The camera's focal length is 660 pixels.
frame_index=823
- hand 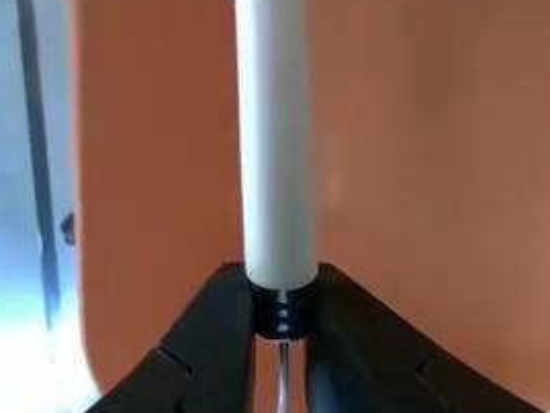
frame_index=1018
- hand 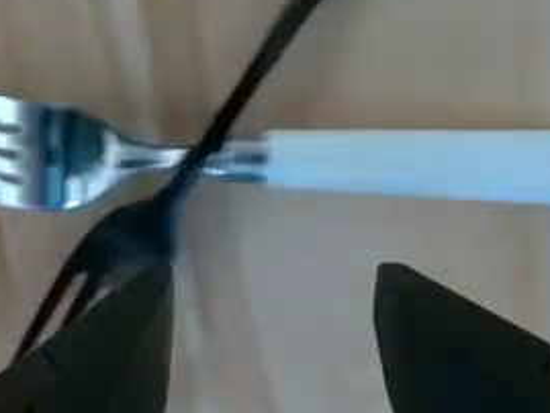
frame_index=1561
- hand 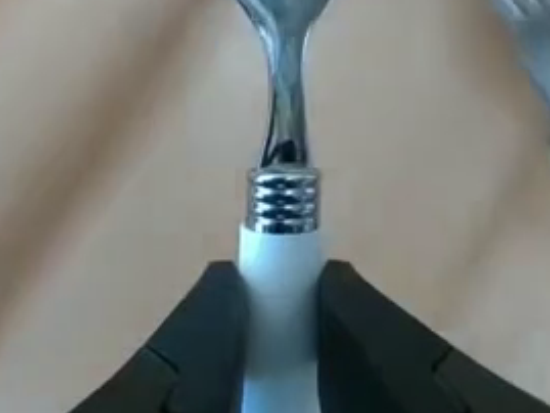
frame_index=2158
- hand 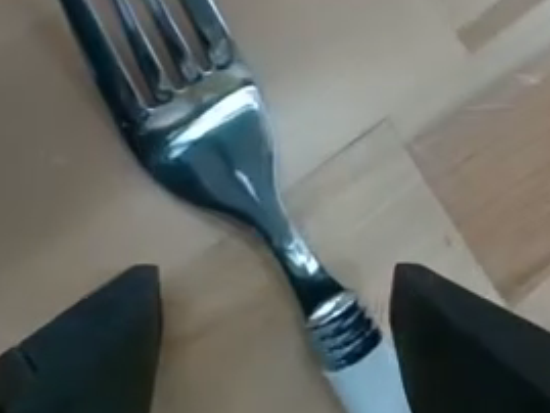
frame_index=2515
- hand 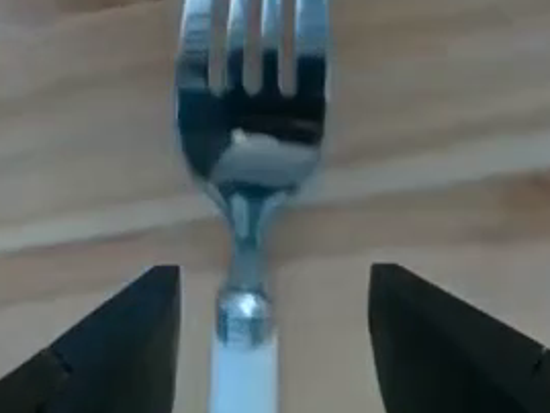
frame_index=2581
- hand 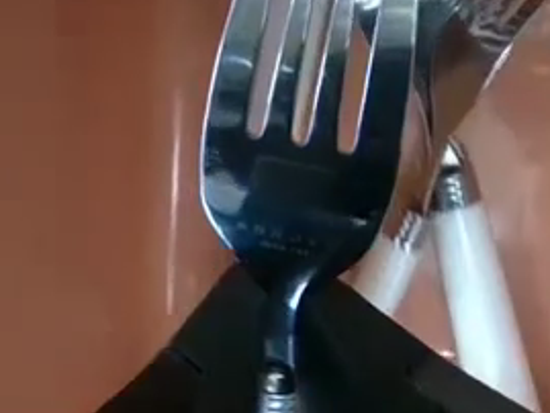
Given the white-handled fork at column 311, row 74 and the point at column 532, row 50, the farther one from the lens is the point at column 532, row 50.
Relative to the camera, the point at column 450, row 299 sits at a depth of 17 centimetres.
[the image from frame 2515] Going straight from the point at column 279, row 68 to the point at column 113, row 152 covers 4 centimetres.
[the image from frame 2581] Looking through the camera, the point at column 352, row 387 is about 7 centimetres away.
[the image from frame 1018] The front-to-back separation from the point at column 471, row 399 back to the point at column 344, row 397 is 10 centimetres.
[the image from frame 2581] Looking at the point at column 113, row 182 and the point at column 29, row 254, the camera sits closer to the point at column 29, row 254.
